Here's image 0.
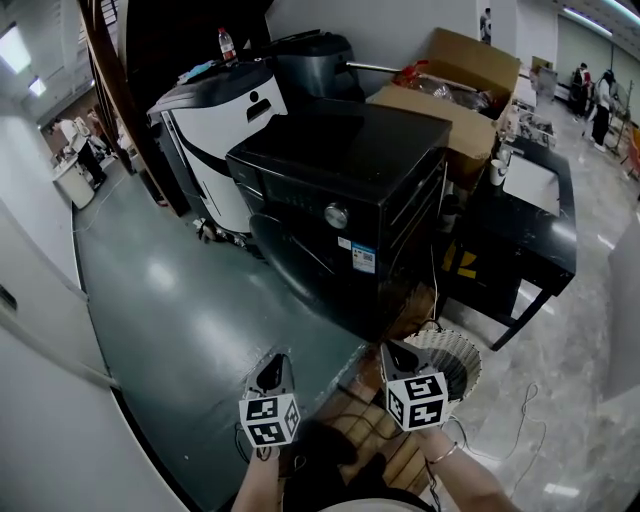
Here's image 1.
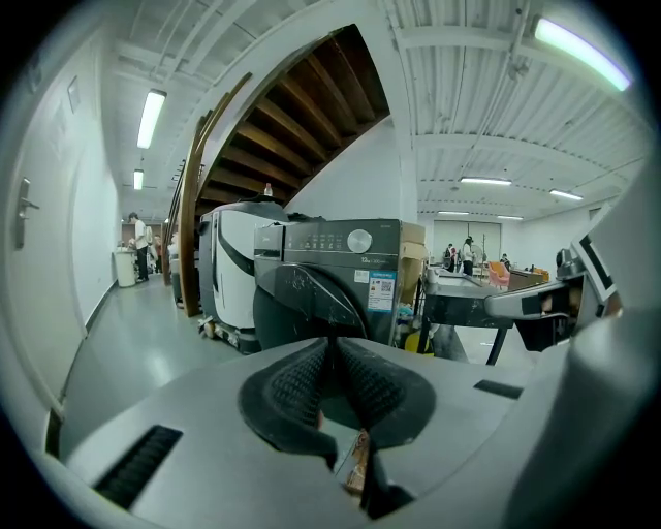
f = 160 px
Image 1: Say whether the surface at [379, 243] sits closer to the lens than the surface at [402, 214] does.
Yes

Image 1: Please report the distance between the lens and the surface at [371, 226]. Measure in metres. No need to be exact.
I'd estimate 0.4 m.

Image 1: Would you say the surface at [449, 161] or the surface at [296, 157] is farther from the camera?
The surface at [449, 161] is farther.

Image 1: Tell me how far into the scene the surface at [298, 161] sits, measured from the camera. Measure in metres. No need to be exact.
Looks like 1.8 m.

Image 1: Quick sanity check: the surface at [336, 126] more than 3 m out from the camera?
No

